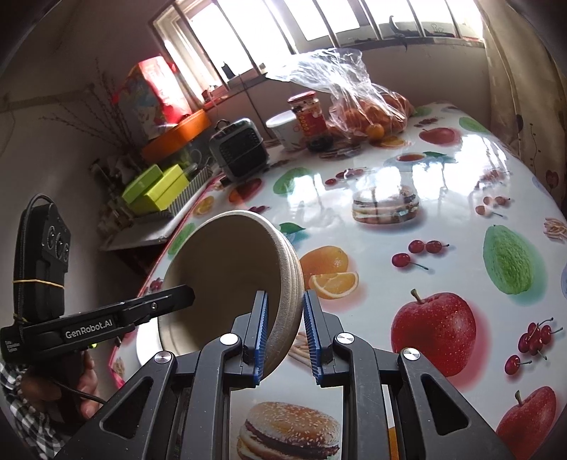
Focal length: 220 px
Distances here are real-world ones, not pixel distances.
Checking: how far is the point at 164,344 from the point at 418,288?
~0.229 meters.
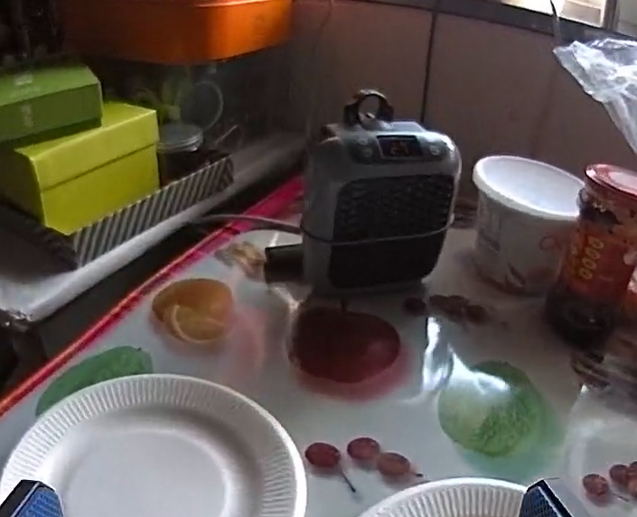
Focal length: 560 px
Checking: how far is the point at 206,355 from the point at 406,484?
~0.168 meters.
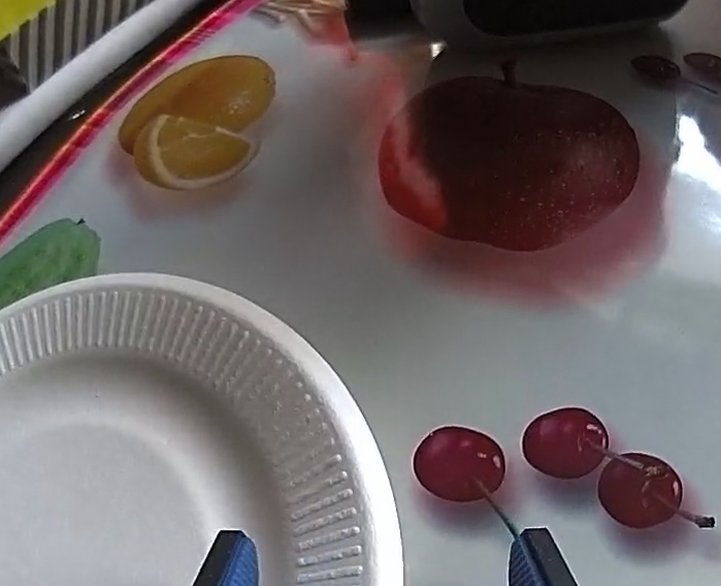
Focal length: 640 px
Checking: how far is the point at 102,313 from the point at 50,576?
~0.076 meters.
